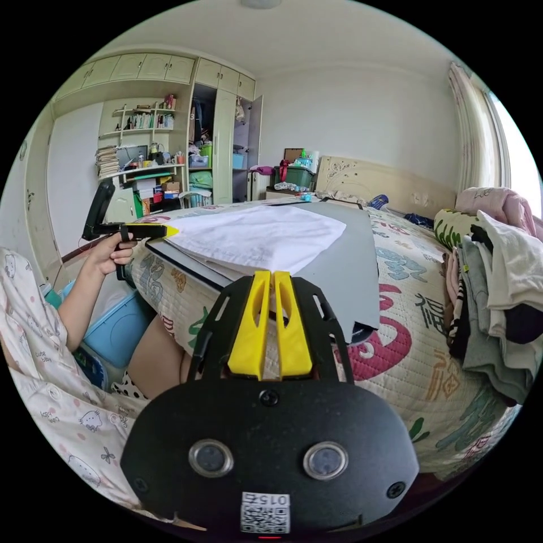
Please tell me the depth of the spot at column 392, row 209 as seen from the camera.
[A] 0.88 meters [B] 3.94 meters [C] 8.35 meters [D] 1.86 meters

[D]

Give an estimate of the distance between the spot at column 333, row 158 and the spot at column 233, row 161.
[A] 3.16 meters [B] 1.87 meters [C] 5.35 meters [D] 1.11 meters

[B]

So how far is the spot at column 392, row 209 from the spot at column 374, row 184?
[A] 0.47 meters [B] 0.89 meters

[A]

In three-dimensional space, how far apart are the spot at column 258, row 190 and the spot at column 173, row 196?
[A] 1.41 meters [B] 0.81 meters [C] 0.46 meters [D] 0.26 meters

[A]

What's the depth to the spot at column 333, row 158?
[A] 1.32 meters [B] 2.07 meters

[B]

